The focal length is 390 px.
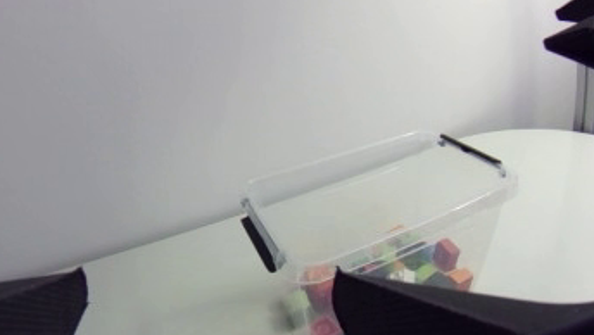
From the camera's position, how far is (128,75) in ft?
1.906

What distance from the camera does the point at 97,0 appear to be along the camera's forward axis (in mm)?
517

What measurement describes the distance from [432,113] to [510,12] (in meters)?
0.426

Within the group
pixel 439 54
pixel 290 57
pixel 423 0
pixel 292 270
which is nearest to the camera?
pixel 292 270

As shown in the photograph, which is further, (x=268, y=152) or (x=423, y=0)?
(x=423, y=0)

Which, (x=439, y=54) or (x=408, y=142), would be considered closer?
(x=408, y=142)

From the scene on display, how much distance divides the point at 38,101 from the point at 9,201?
0.633 ft

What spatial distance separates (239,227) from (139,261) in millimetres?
191

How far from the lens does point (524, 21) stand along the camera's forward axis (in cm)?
97.9

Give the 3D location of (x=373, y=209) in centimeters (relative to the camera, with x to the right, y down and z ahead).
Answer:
(10.6, 5.6, 52.7)

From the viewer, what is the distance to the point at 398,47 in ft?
2.616

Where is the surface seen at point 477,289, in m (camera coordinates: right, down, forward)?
(0.254, 0.159, 0.479)

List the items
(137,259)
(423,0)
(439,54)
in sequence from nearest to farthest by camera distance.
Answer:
1. (137,259)
2. (423,0)
3. (439,54)

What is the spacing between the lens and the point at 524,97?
107.1 cm

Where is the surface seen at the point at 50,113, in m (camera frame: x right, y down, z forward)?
(-0.393, -0.093, 0.540)

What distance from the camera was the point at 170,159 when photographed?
661 millimetres

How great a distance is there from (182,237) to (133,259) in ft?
0.328

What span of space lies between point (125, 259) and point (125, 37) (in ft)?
1.278

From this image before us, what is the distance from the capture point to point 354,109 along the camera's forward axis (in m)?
0.798

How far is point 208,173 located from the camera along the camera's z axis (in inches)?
27.61

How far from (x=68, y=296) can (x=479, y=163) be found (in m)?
0.454

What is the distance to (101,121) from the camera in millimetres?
585

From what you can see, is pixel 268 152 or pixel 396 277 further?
pixel 268 152
